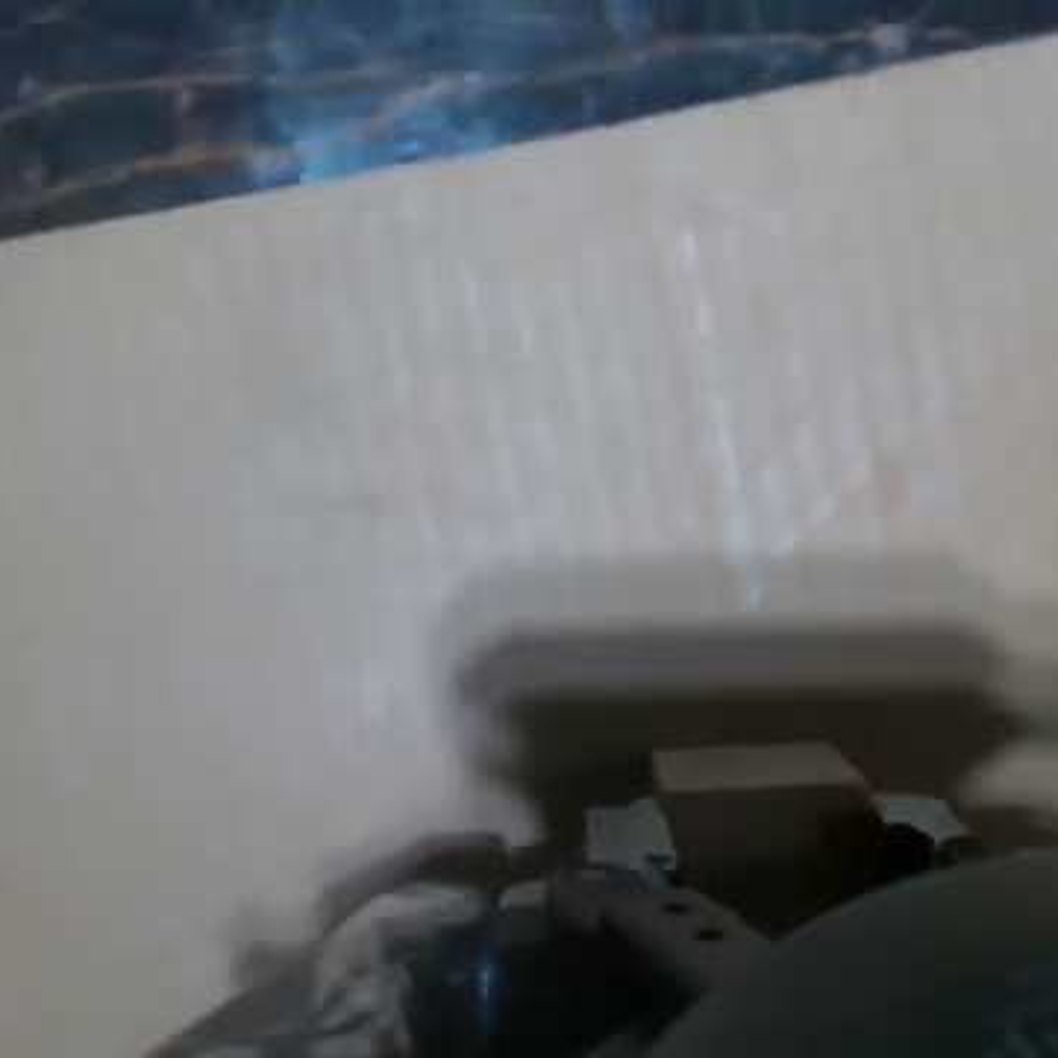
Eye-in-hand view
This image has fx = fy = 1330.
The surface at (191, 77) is 0.0 centimeters above the work surface.
